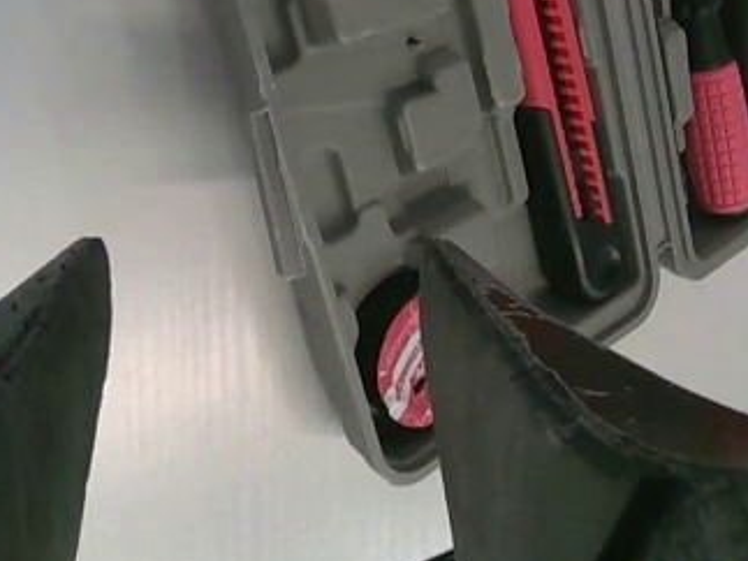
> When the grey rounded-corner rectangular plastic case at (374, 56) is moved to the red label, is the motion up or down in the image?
Down.
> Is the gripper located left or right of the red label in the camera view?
Left.
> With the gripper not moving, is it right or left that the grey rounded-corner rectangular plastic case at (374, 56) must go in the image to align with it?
Left.
